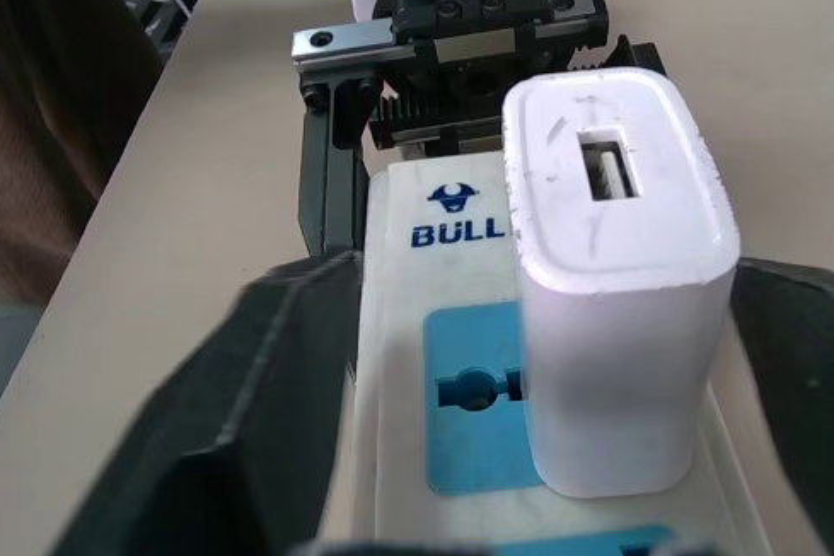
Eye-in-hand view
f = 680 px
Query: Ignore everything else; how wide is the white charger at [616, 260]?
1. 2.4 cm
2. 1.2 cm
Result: 1
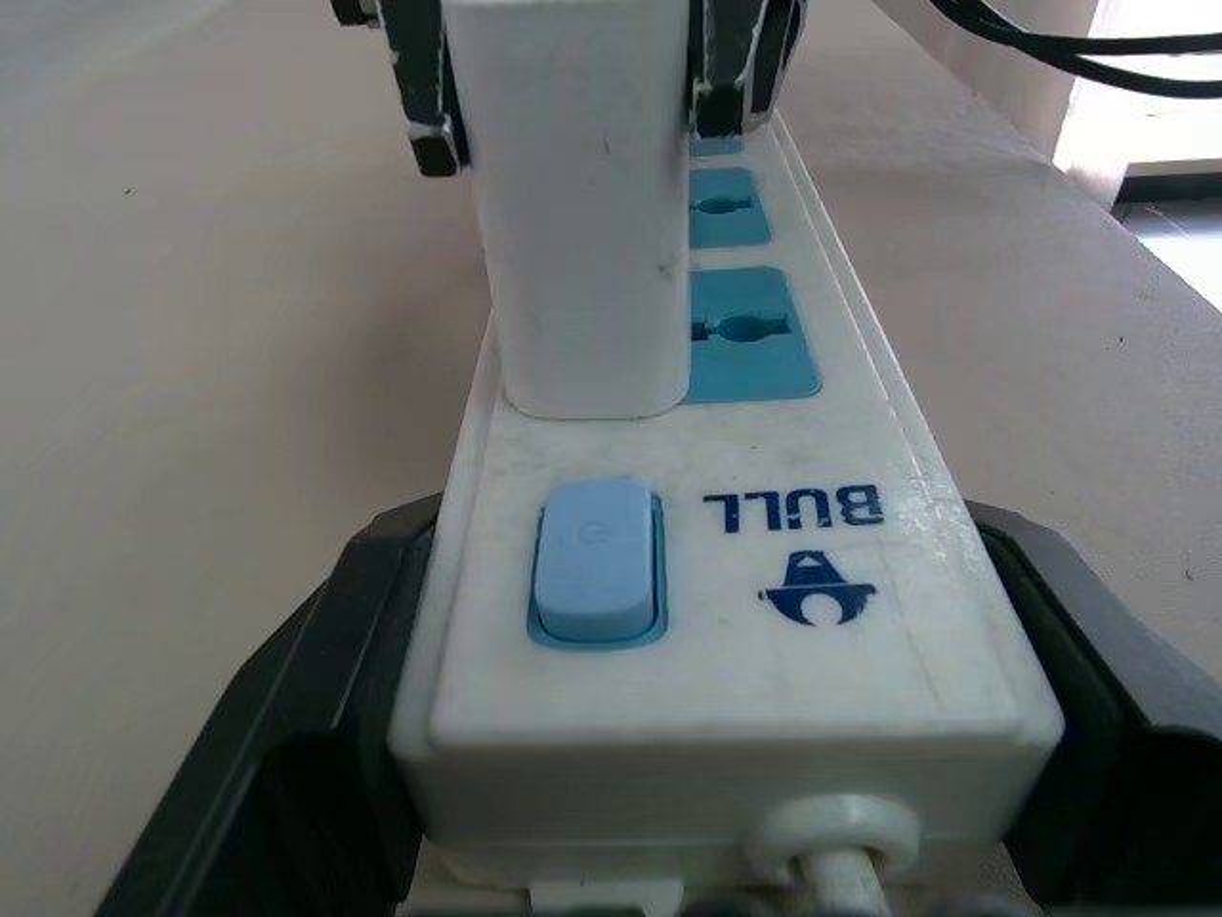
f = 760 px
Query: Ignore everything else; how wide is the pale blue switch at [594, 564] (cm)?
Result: 1.2 cm
